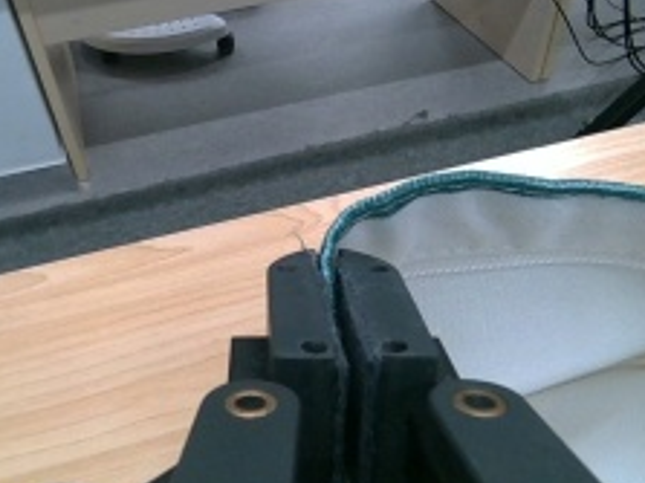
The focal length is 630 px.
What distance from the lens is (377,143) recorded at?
1511 mm

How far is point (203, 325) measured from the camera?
327mm

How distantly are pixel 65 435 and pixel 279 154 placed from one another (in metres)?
1.236

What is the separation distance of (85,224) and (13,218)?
16.4 cm

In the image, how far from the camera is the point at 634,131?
0.459 metres

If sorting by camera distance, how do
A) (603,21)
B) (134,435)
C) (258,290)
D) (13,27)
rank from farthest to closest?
(603,21)
(13,27)
(258,290)
(134,435)

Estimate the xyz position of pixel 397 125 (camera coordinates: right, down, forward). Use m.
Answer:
(0.177, -0.278, 1.557)

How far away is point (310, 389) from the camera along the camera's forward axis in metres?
0.080

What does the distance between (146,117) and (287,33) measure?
22.39 inches

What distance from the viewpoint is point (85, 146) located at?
1.516m

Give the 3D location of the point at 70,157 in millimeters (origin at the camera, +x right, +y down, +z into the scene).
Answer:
(-553, -184, 1339)

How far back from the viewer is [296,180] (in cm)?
141.1

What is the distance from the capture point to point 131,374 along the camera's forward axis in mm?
304

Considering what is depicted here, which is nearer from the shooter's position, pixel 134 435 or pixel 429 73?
pixel 134 435

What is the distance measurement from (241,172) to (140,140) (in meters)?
0.294

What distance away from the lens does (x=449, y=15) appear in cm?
199.2

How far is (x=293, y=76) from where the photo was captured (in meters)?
1.739

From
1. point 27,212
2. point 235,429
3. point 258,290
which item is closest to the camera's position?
point 235,429

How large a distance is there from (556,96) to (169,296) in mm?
1505

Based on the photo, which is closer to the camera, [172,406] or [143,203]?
[172,406]

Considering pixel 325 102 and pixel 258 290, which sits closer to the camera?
pixel 258 290

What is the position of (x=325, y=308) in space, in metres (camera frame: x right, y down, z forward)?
(0.000, 0.010, 0.093)

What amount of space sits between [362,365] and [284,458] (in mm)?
23
